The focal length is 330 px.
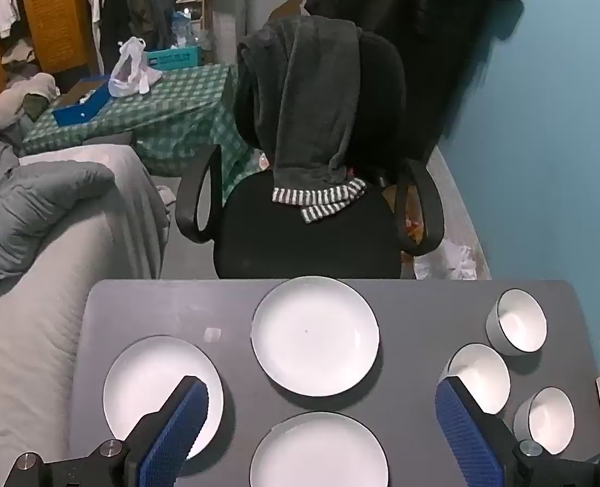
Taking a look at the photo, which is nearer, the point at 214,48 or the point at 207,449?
the point at 207,449

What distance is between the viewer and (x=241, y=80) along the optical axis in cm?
77.2

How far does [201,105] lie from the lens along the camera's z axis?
137.9 centimetres

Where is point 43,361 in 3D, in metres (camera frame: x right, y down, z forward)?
(-0.674, 0.272, 0.631)

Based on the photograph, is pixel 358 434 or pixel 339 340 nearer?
pixel 358 434

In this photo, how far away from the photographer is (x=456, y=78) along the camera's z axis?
961mm

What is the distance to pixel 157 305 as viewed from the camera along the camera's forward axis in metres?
0.48

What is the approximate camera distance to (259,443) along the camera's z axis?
0.35 m

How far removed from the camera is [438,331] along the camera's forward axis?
0.47m

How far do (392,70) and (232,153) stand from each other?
0.98m

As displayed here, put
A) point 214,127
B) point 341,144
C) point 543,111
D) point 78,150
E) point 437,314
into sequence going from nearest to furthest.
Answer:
point 437,314 < point 543,111 < point 341,144 < point 78,150 < point 214,127

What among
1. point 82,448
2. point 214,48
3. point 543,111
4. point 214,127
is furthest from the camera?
point 214,48

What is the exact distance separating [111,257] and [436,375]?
1.01 meters

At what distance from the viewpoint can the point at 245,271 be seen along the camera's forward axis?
776 mm

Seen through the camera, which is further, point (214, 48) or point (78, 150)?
point (214, 48)

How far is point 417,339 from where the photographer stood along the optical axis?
18.29 inches

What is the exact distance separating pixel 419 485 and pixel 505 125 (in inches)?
33.89

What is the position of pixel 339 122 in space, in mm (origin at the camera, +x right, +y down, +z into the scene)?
(97, -320, 827)

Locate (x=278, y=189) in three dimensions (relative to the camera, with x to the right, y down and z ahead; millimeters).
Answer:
(-61, -151, 915)

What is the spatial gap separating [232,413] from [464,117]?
105.2 cm

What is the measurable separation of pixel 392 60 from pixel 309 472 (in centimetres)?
84.2

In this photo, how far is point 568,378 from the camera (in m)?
0.42

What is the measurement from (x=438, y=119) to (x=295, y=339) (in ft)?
3.44
